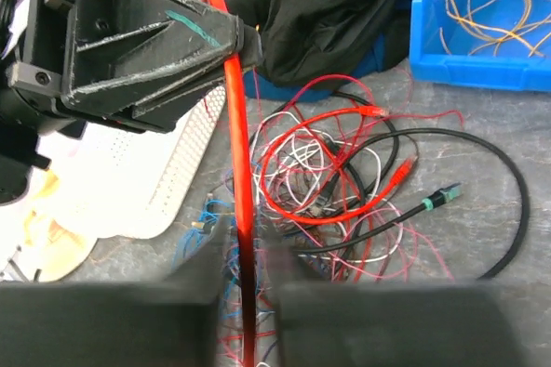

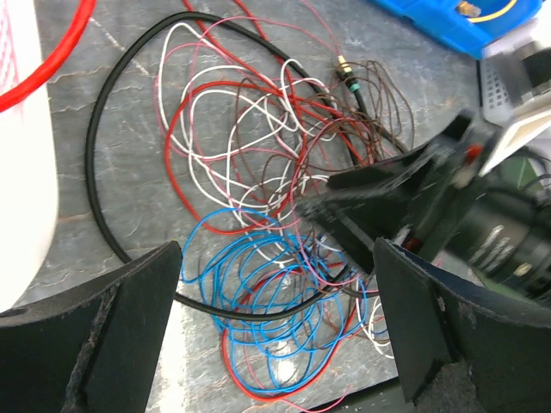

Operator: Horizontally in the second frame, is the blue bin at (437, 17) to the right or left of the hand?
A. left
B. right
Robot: B.
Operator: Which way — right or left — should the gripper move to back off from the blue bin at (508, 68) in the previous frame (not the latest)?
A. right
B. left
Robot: B.
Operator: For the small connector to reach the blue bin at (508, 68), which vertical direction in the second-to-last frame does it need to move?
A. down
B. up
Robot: B.
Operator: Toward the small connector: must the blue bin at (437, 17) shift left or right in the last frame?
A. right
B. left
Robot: B.
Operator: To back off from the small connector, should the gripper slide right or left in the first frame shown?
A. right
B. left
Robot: B.
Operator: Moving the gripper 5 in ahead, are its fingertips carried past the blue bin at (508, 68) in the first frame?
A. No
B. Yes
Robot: A.
